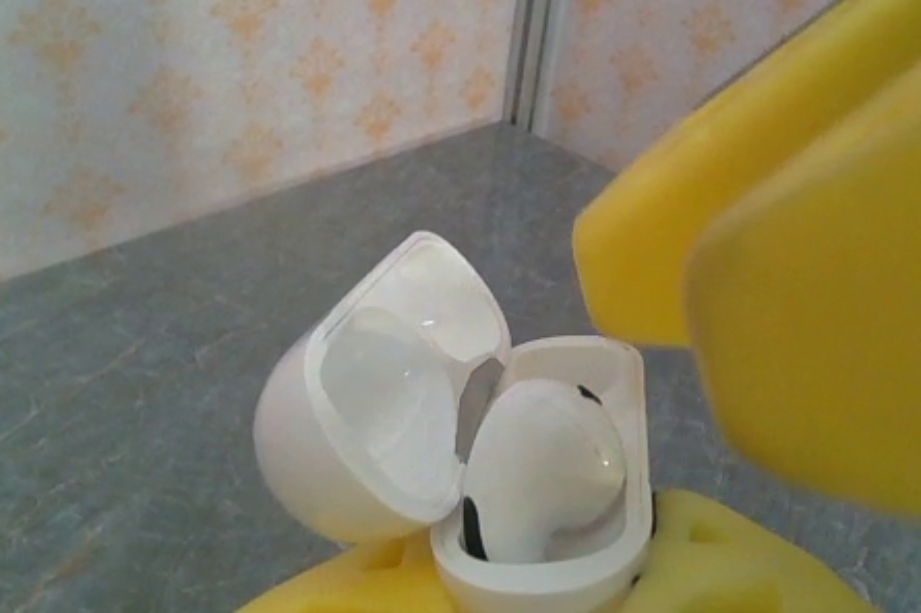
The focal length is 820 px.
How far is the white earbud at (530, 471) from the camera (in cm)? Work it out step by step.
Real span ≈ 1.5 cm
Edge pixels: (466, 471), (626, 471)
Apparent span = 626 − 466 = 160 px
Distance = focal length × real span / apparent span = 820 × 1.5 / 160 = 7.7 cm
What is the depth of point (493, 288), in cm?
63.6
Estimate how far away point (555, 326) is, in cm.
60.5
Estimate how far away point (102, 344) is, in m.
0.518
